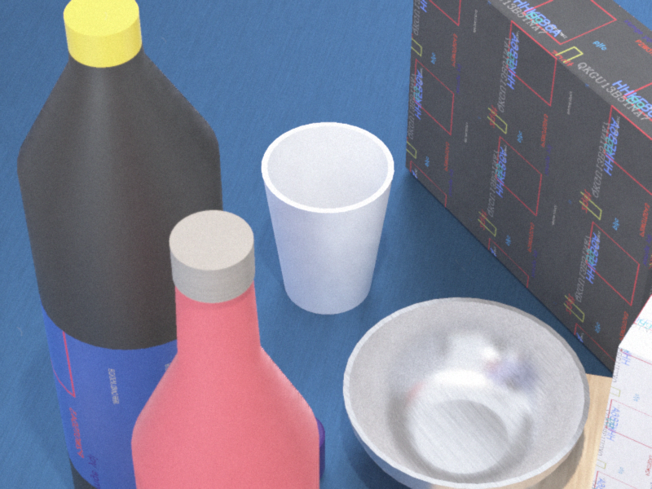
<question>How far does the camera sit from the bowl at x=465, y=395? (Unit: inches) Return JSON.</question>
<answer>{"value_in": 36.2}</answer>
<question>How far off is the cup at x=328, y=238 from whoever took this picture? (Unit: inches) Return JSON.</question>
<answer>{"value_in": 36.0}</answer>
<question>nearer the camera? the bottle at x=111, y=229 or the surface at x=561, y=183
Return JSON.</question>
<answer>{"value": "bottle at x=111, y=229"}</answer>
<question>How far is the surface at x=573, y=459 from where the picture was taken? (Unit: inches) Return JSON.</question>
<answer>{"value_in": 35.2}</answer>
<question>What's the depth of the surface at x=246, y=433 in this frame? (Unit: inches) Return JSON.</question>
<answer>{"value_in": 25.0}</answer>
